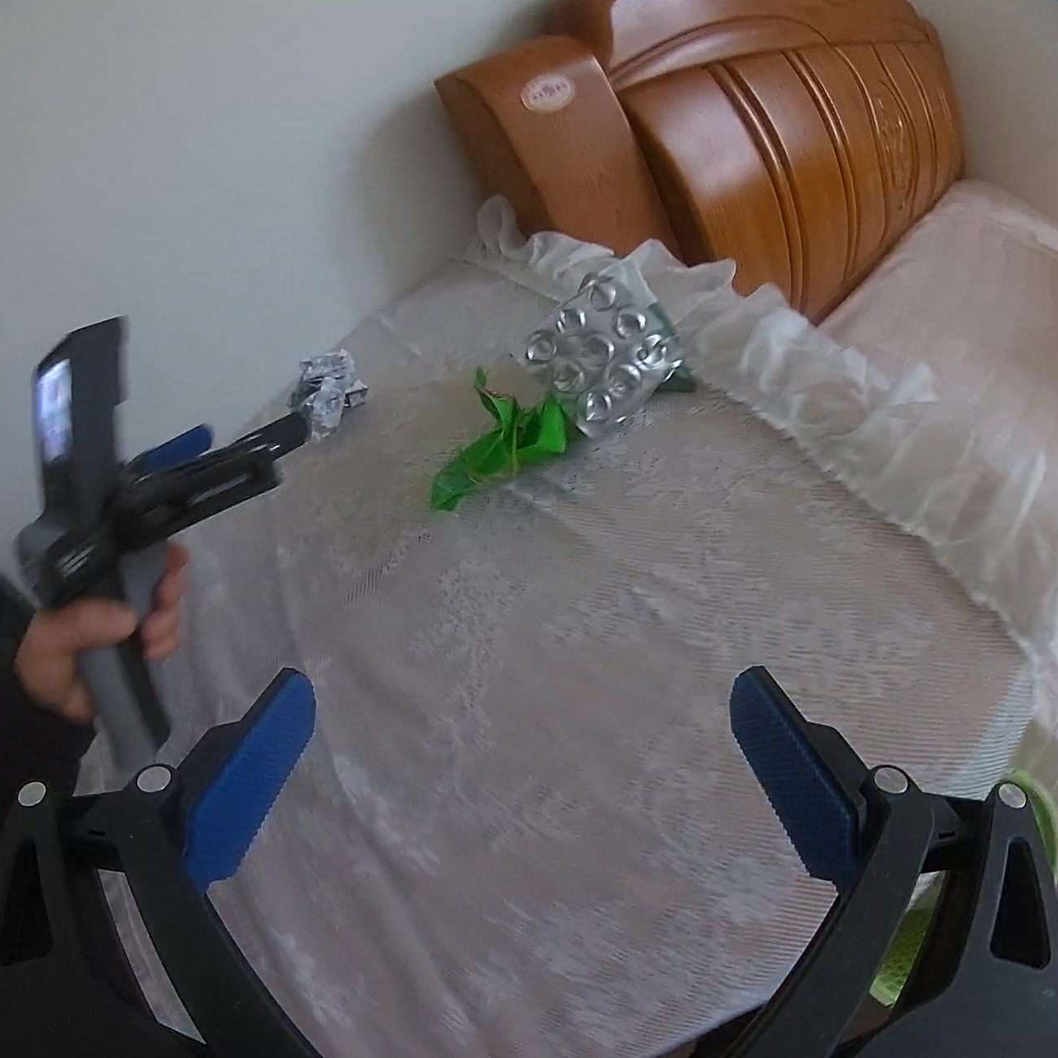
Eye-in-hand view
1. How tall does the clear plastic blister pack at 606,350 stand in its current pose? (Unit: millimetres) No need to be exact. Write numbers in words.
seventy-one millimetres
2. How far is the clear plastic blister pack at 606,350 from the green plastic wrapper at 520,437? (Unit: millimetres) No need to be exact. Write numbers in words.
sixty-five millimetres
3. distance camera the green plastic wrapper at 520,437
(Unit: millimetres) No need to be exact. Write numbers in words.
two hundred sixty-eight millimetres
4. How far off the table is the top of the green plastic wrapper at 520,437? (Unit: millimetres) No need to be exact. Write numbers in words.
forty millimetres
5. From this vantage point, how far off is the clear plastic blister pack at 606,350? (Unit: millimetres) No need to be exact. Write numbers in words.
two hundred fifty-one millimetres
